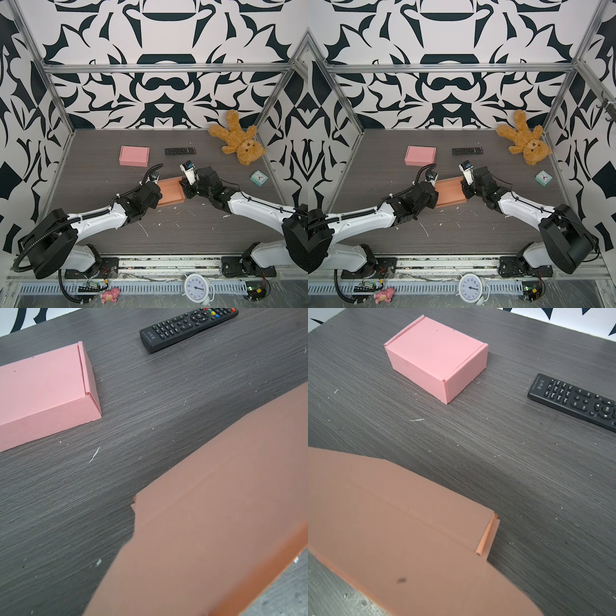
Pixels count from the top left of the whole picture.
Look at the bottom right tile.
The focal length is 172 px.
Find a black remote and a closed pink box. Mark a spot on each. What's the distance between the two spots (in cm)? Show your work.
Black remote: pixel (598, 410), depth ≈ 23.6 cm
Closed pink box: pixel (437, 359), depth ≈ 27.7 cm
Offset across the image ≈ 24.4 cm
Depth offset = 27.7 - 23.6 = 4.1 cm
Straight-line distance = √(offset across the image² + depth offset²) = √(24.4² + 4.1²) = 24.7 cm
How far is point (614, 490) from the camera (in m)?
0.21
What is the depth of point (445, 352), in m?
0.28
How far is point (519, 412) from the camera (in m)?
0.27
